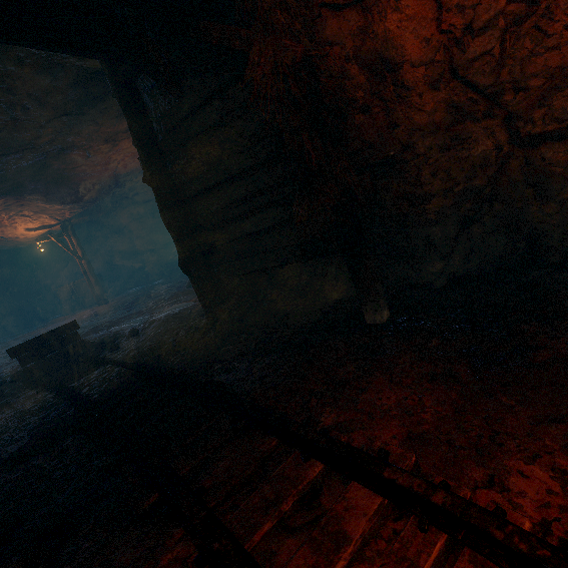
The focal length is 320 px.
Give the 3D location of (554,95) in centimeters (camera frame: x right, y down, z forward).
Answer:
(229, -160, 275)

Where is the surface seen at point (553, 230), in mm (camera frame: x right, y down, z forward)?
(2579, -511, 3128)

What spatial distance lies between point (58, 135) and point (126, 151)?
296 centimetres

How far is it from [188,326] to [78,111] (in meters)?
5.28

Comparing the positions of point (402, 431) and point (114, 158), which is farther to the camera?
point (114, 158)

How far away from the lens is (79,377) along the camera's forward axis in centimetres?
523

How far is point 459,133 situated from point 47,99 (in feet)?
23.4

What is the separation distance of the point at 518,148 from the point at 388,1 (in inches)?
70.0

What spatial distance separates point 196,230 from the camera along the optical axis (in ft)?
16.7

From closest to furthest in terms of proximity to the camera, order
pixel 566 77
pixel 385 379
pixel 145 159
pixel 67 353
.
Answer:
pixel 385 379
pixel 566 77
pixel 145 159
pixel 67 353

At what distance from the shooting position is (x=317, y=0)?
2999mm

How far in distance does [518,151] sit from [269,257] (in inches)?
115

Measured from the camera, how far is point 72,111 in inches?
262

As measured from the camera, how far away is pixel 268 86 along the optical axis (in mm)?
2977

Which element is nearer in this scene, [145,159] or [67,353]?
[145,159]

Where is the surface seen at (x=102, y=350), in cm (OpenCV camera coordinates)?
(-390, 142, 682)

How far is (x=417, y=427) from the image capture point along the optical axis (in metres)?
2.01

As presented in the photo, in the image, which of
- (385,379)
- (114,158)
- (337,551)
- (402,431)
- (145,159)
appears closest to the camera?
(337,551)

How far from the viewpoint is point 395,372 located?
2487 mm

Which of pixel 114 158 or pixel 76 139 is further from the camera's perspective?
pixel 114 158

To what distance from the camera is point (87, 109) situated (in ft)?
22.4

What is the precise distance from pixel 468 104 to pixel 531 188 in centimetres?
100

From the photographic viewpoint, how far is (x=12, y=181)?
9.24 m
